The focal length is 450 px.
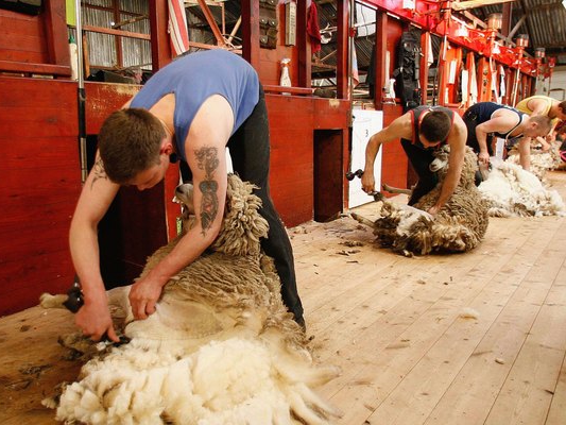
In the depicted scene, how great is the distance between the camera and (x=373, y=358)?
6.54 ft

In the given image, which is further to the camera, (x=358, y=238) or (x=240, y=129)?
(x=358, y=238)

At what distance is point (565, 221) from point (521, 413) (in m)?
3.92

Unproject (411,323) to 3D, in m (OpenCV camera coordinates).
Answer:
(0.67, 0.58, 2.36)

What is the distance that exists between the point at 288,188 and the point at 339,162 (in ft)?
3.40

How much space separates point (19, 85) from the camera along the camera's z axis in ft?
7.55

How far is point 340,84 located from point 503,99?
908cm

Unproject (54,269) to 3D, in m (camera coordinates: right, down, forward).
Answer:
(-1.36, 0.34, 2.60)

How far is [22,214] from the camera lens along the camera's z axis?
2419 millimetres

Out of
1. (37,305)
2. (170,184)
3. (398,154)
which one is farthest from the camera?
(398,154)

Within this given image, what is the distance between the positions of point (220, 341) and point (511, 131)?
5.27 m

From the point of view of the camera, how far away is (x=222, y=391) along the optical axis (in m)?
1.39

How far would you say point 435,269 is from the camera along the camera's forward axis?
3.29 meters

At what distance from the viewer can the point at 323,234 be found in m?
4.35

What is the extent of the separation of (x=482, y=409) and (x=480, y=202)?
258cm

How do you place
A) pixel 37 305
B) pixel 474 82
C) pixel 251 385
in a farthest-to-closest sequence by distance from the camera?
1. pixel 474 82
2. pixel 37 305
3. pixel 251 385

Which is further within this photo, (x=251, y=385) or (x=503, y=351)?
(x=503, y=351)

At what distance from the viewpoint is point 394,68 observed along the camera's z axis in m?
6.54

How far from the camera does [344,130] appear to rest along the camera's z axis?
5143 millimetres

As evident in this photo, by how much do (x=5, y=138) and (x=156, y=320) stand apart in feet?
4.80

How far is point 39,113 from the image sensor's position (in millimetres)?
2401

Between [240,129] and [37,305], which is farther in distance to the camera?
[37,305]

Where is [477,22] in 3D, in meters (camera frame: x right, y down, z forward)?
(4.25, -4.15, 9.91)
